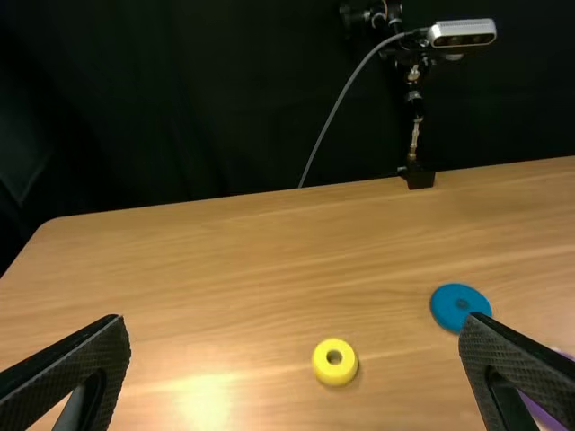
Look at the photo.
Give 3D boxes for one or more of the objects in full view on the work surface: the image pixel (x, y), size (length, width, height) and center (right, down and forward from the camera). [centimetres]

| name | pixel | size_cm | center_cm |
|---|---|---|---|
| yellow ring | [331, 374] | [4.5, 4.3, 2.0] | [4.9, 15.8, 37.0] |

